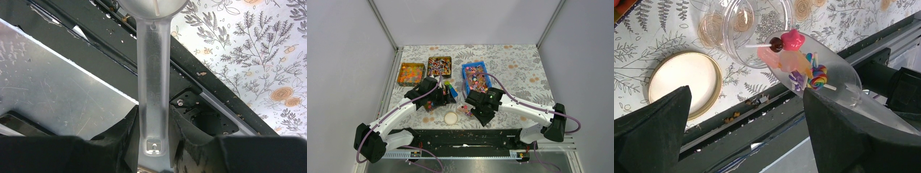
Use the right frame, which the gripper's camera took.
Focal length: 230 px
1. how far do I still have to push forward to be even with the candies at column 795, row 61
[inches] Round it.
About 3 inches
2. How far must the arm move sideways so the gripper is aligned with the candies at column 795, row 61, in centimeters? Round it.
Right 5 centimeters
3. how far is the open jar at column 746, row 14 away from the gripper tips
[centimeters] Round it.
About 15 centimeters
